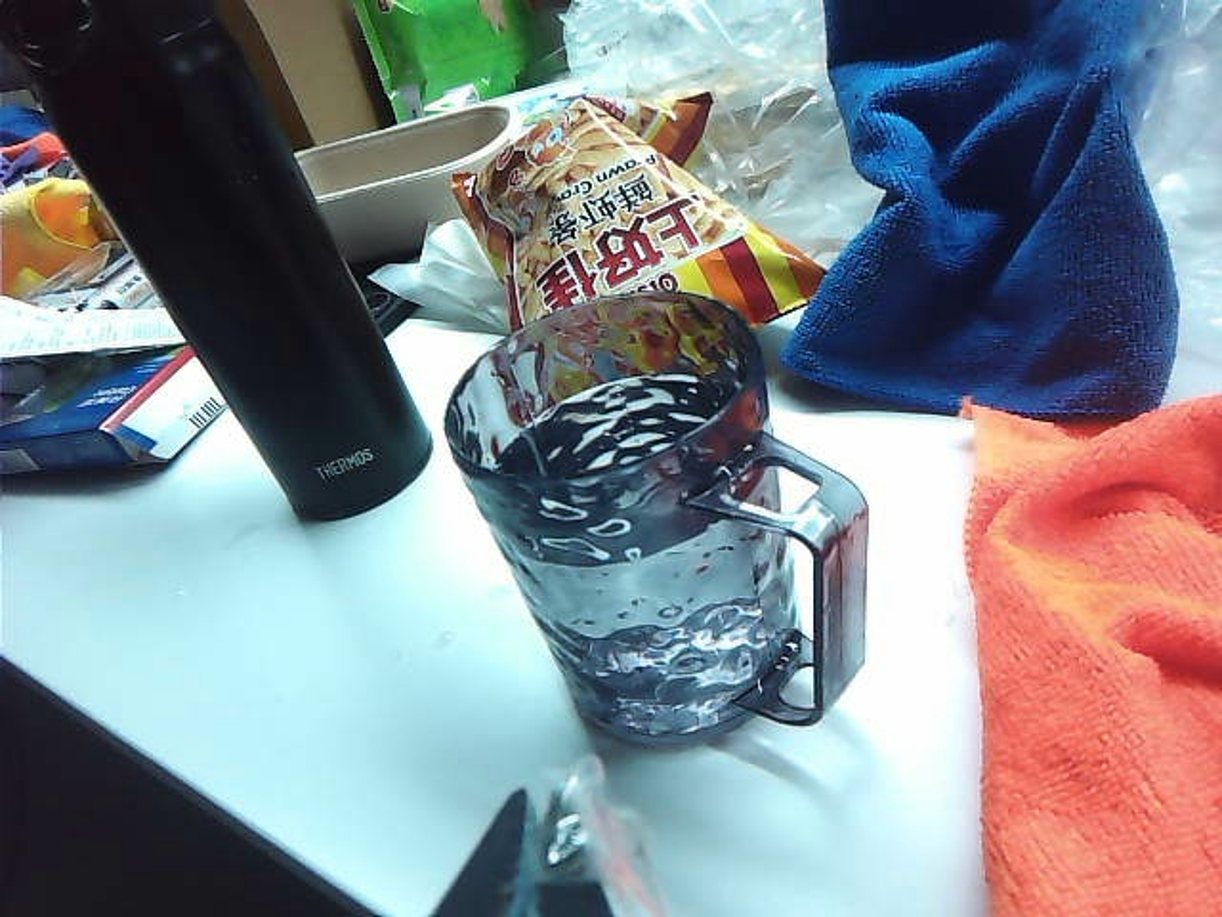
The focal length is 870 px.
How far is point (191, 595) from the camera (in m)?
0.339
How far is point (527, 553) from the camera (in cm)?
19.7
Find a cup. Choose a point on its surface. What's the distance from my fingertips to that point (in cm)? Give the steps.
Where the fingertips would meet: pixel (540, 794), depth ≈ 9.6 cm
Cup: pixel (613, 505), depth ≈ 17.8 cm
Ahead = object depth − fingertip depth = 17.8 − 9.6 = 8.2 cm
Right of the fingertips ≈ 0.7 cm
Down from the fingertips ≈ -2.7 cm
Straight-line distance = √(ahead² + right² + down²) = √(8.2² + 0.7² + (-2.7)²) = 8.7 cm
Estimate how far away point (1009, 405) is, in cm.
29.6
